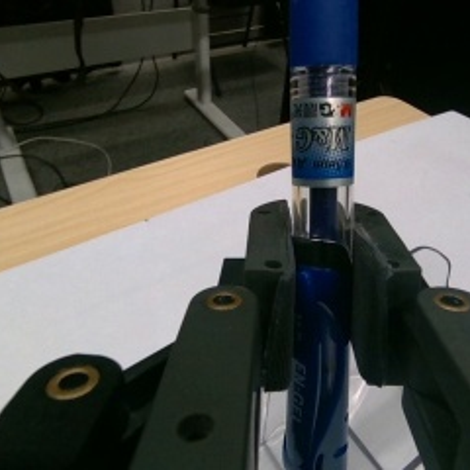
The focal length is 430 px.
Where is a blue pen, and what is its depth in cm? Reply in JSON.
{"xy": [322, 18], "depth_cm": 9.1}
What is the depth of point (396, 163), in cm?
42.1
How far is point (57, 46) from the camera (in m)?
1.32
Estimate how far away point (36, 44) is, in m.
1.28
